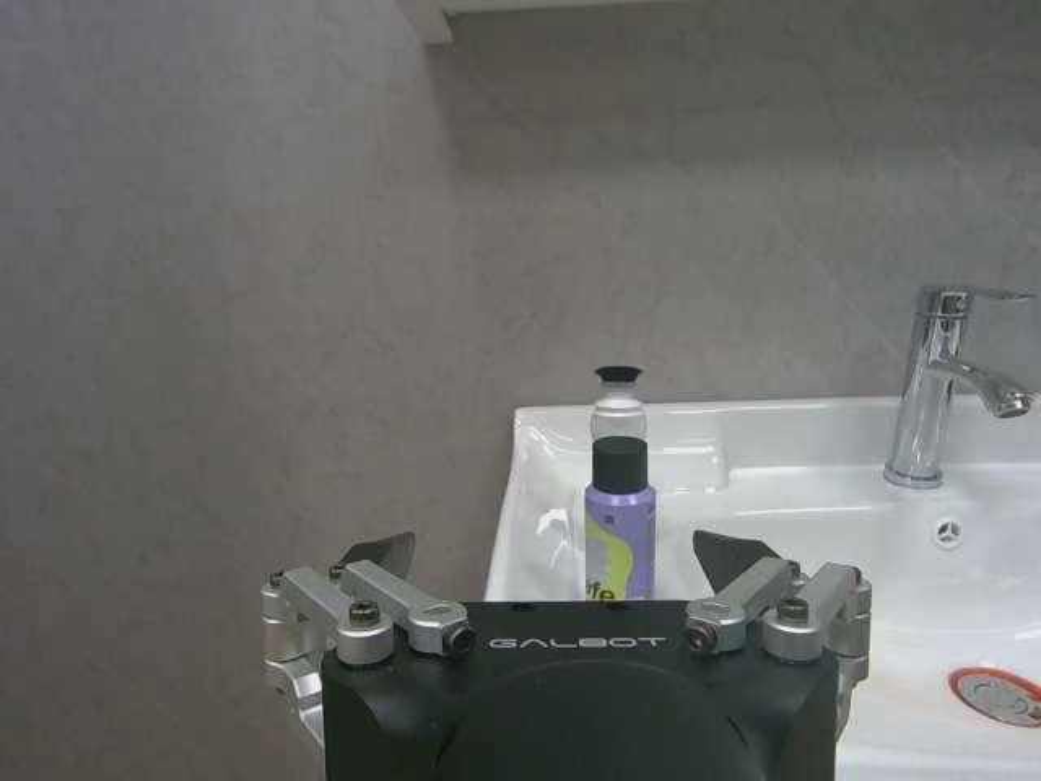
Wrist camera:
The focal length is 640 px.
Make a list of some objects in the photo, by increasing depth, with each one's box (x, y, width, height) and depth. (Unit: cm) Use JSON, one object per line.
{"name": "purple bottle", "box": [584, 436, 73, 164], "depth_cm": 38.8}
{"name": "clear plastic bottle", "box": [590, 366, 57, 73], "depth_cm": 48.1}
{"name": "chrome faucet", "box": [885, 285, 149, 203], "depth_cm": 57.0}
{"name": "white ceramic sink", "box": [486, 397, 555, 384], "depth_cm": 57.6}

